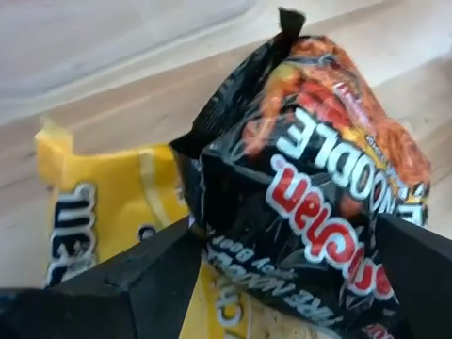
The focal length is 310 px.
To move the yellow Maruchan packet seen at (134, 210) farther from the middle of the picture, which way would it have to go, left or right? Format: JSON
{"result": "left"}
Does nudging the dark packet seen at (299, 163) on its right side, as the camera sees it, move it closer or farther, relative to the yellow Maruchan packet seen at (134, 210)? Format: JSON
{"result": "closer"}
